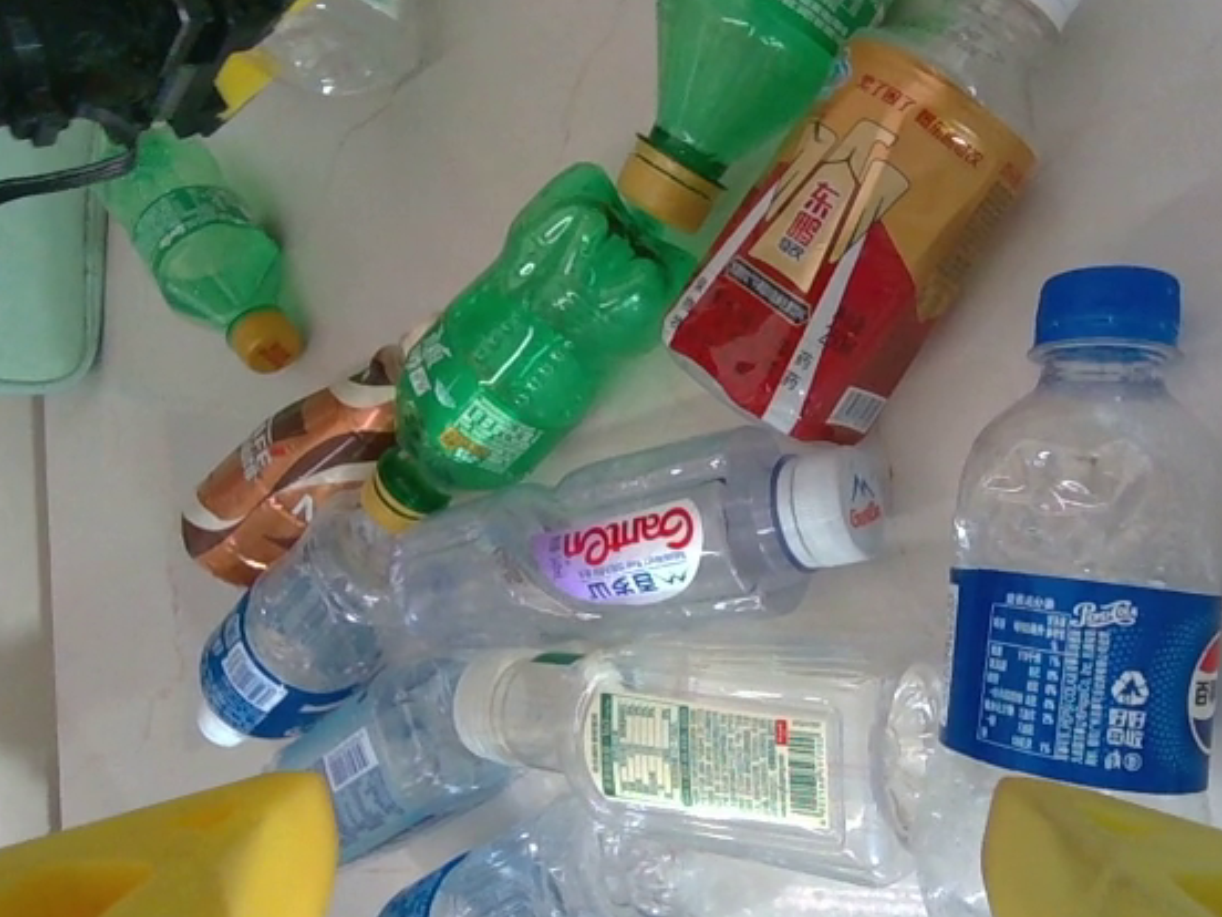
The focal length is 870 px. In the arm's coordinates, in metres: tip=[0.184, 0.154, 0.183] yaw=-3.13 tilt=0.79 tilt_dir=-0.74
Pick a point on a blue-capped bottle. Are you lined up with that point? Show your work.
Blue-capped bottle: pixel (1085, 619)
Going straight down, the gripper lands at: (982, 682)
Gap right in the picture ≈ 0.020 m
Gap up in the picture ≈ 0.015 m
Picture right, in the arm's axes = (cos(yaw), sin(yaw)) = (cos(-3.13), sin(-3.13)) = (-1.000, -0.012)
Picture up, in the arm's axes = (-sin(yaw), cos(yaw)) = (0.012, -1.000)
Move = gap right × picture right + gap up × picture up = 0.020 × (-1.000, -0.012) + 0.015 × (0.012, -1.000) = (-0.020, -0.015) m
Goal = tip + move = (0.184, 0.154) + (-0.020, -0.015) = (0.164, 0.139) m
Distance to move = √((-0.020)² + (-0.015)²) = 0.025 m
Lined up (within 0.02 m)? 0.025 ≥ 0.02, so no
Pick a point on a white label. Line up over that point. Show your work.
White label: pixel (720, 754)
Going straight down, the gripper lands at: (982, 682)
Gap right in the picture ≈ -0.065 m
Gap up in the picture ≈ -0.024 m
Picture right, in the arm's axes = (cos(yaw), sin(yaw)) = (cos(-3.13), sin(-3.13)) = (-1.000, -0.012)
Picture up, in the arm's axes = (-sin(yaw), cos(yaw)) = (0.012, -1.000)
Move = gap right × picture right + gap up × picture up = -0.065 × (-1.000, -0.012) + (-0.024) × (0.012, -1.000) = (0.065, 0.025) m
Goal = tip + move = (0.184, 0.154) + (0.065, 0.025) = (0.249, 0.179) m
Distance to move = √(0.065² + 0.025²) = 0.070 m
Lined up before the move (within 0.02 m)? 0.070 ≥ 0.02, so no
